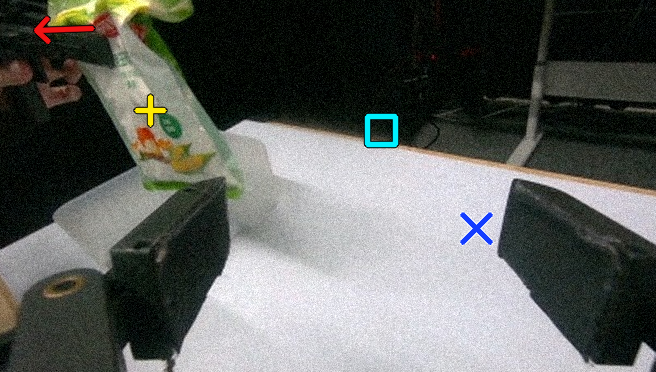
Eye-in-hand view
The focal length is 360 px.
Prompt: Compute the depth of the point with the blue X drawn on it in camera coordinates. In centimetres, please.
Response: 40.6

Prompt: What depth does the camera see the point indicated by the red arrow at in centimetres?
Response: 29.5

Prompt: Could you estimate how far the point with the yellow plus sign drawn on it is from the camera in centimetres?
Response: 29.6

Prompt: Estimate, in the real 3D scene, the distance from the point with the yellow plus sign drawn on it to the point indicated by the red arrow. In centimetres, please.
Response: 11.6

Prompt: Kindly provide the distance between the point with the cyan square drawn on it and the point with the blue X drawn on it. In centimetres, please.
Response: 149.4

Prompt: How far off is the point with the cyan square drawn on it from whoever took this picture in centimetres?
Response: 185.7

